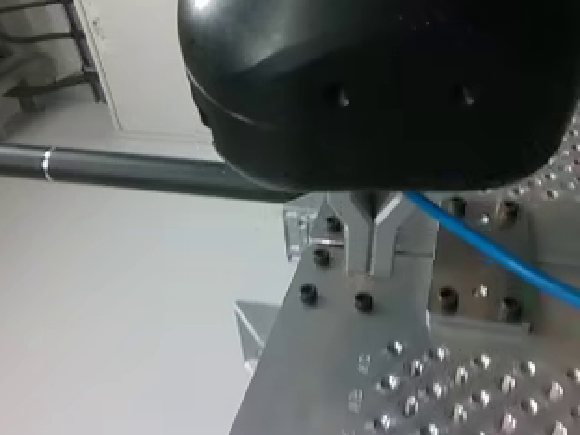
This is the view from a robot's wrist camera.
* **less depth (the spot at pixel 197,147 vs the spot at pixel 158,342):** the spot at pixel 158,342
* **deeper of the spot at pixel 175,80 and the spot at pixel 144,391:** the spot at pixel 175,80
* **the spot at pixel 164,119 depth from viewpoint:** 1.81 metres
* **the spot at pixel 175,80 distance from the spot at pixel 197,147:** 0.21 metres
